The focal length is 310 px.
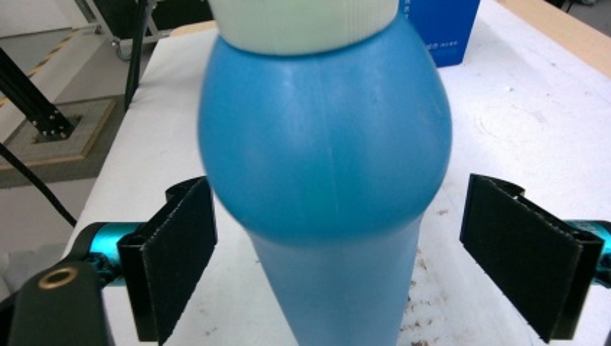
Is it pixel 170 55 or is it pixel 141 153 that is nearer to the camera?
pixel 141 153

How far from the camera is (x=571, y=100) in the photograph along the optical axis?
288mm

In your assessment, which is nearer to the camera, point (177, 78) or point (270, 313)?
point (270, 313)

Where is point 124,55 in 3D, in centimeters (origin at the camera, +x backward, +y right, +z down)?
(-200.5, -116.3, -75.5)

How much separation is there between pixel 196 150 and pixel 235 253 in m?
0.12

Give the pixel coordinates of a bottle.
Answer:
(324, 166)

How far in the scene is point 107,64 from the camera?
6.591 ft

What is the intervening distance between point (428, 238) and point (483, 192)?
0.431 feet

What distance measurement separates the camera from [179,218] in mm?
79

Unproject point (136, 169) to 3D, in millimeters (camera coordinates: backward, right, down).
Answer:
(-296, -160, -3)

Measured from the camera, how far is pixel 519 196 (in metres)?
0.08

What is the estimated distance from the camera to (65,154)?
140.0cm

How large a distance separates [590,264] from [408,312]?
13.8 cm

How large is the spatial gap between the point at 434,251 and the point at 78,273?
19.9 centimetres

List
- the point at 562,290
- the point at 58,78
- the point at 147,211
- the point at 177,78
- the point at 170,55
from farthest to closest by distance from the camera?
1. the point at 58,78
2. the point at 170,55
3. the point at 177,78
4. the point at 147,211
5. the point at 562,290

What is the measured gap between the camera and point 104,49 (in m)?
2.17

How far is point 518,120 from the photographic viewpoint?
0.28 meters

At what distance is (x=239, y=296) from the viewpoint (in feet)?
0.66
